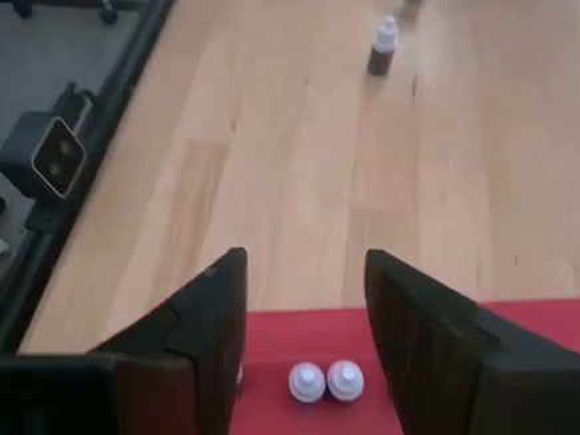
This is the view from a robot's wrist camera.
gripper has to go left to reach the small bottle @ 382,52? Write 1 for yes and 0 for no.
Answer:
0
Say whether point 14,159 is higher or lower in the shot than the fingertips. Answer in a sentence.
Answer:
Point 14,159 is higher in the shot.
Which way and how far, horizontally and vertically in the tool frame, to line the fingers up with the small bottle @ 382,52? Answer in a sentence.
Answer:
You'd move 3.3 in to the right and 2.0 in up.
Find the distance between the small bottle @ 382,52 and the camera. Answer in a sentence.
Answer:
It's 13.5 in away.
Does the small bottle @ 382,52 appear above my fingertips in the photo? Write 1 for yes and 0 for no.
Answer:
1.
